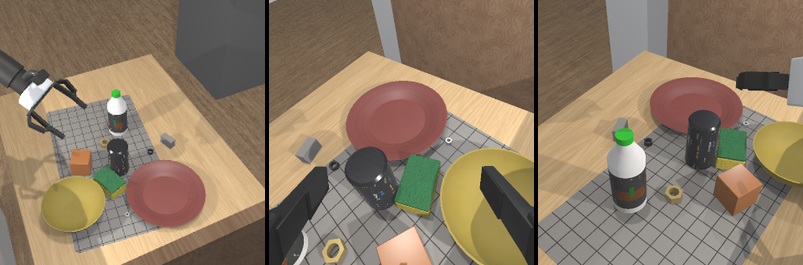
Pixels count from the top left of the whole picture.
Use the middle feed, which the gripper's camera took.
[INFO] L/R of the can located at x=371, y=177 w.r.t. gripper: Left
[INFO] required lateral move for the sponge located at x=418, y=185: Right
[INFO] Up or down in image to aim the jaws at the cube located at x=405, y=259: Down
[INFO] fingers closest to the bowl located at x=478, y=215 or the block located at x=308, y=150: The bowl
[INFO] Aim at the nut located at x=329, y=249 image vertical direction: Down
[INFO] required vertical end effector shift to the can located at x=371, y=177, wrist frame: 81 millimetres down
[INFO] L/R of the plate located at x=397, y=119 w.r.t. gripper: Left
